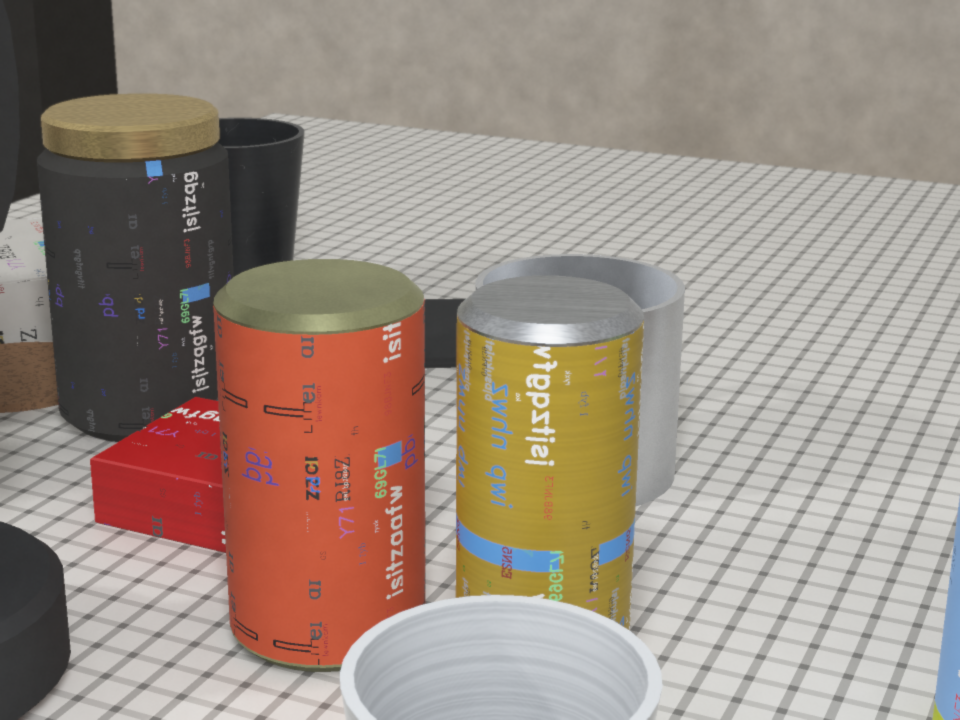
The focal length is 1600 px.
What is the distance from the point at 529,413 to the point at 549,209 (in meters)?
0.641

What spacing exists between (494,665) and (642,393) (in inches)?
9.90

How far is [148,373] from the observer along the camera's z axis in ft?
2.221

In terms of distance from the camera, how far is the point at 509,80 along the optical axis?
3230 millimetres

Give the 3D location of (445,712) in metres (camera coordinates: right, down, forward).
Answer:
(-0.008, 0.085, 0.385)

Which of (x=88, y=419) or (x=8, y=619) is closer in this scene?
(x=8, y=619)

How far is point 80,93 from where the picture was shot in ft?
5.903

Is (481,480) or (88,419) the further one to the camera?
(88,419)

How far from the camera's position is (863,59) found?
307.6 centimetres

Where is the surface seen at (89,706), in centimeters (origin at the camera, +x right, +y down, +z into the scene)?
(-12.1, 10.8, 49.9)

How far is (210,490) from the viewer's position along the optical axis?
59.0 centimetres

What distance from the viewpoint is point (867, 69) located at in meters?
3.081

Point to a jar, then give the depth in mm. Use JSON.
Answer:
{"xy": [133, 255], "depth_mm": 659}

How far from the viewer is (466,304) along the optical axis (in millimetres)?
453

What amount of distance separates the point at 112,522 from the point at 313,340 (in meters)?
0.180

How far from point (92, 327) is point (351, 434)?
224 millimetres

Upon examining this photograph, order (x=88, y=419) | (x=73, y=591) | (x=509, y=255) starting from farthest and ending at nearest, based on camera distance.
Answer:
(x=509, y=255), (x=88, y=419), (x=73, y=591)

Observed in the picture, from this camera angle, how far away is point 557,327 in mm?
433
